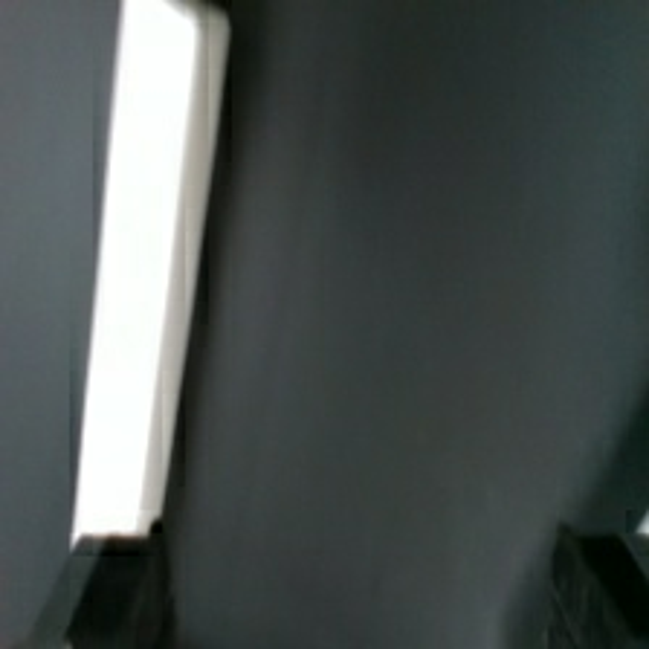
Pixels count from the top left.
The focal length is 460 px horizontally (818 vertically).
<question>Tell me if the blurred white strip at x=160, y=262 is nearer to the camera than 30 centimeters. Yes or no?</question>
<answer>yes</answer>
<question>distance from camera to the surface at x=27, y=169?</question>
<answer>16.6 centimeters</answer>
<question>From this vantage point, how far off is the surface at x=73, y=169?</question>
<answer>16.5 centimeters</answer>
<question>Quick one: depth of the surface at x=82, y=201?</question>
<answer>16.7 centimeters</answer>
